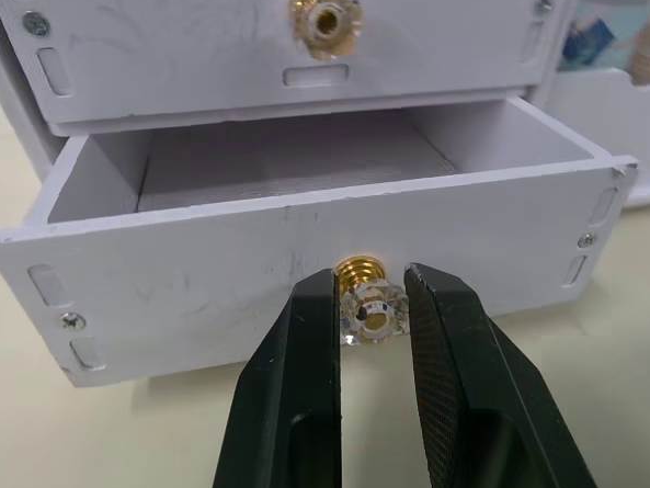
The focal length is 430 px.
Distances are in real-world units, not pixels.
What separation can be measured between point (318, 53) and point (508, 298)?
0.084 metres

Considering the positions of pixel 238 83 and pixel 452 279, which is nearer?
pixel 452 279

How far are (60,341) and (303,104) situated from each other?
0.288 ft

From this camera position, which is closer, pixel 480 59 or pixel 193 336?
pixel 193 336

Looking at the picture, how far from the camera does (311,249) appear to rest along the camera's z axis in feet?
0.309

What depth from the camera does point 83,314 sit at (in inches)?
3.65

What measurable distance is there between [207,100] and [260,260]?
2.10 inches

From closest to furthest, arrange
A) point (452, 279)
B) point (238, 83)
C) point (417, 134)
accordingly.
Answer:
point (452, 279) → point (238, 83) → point (417, 134)

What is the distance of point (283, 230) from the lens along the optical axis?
0.090 meters

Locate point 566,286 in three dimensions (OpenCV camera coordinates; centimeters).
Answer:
(6.9, 1.2, 12.1)

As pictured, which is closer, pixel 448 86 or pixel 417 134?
pixel 448 86

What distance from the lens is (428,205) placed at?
0.093 meters

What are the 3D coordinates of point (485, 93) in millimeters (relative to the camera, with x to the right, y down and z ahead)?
(52, -49, 139)

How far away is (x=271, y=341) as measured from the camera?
2.87 inches

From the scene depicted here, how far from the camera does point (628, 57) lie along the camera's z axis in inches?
6.55

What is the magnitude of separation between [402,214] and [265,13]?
62mm

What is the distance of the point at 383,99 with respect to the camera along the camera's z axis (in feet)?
0.431

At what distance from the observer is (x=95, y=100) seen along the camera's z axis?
114 millimetres

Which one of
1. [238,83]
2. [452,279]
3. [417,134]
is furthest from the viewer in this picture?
[417,134]

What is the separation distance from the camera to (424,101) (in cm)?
13.5

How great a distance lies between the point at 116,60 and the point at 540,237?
116 millimetres

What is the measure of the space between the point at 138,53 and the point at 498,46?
4.01 inches

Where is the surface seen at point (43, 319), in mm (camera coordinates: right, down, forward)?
(-60, 16, 91)
